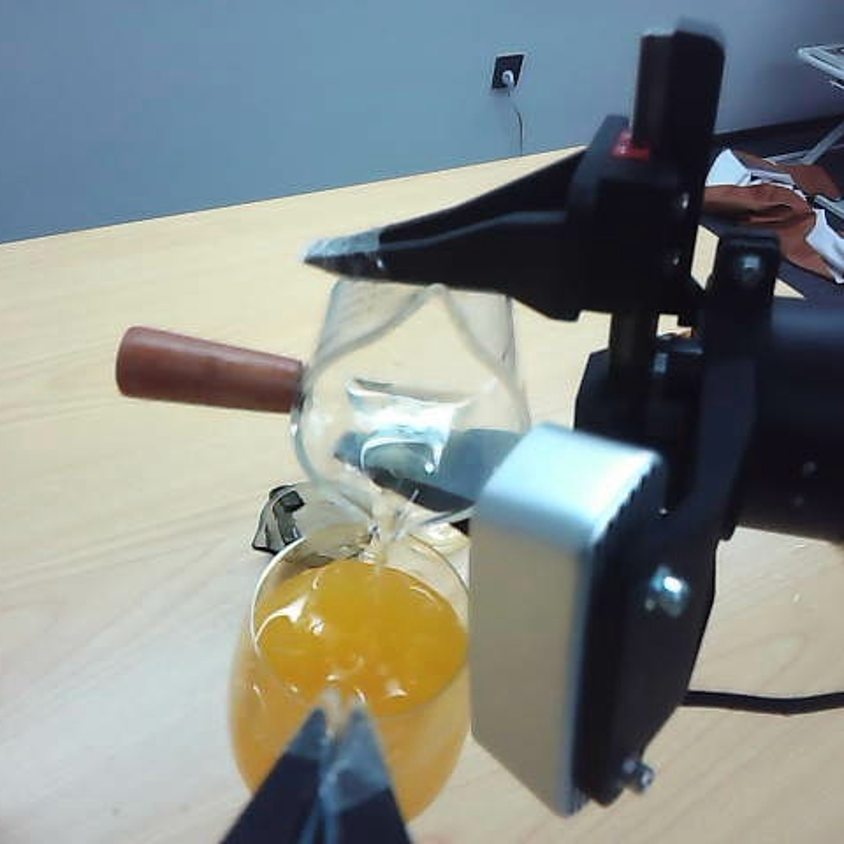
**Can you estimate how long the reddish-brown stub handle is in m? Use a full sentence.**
At its longest, the reddish-brown stub handle measures roughly 0.05 metres.

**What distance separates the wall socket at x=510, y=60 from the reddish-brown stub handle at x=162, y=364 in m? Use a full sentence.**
The actual distance between the wall socket at x=510, y=60 and the reddish-brown stub handle at x=162, y=364 is close to 2.34 metres.

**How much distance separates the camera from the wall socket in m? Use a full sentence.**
Relative to the camera, the wall socket sits at a depth of 2.28 metres.

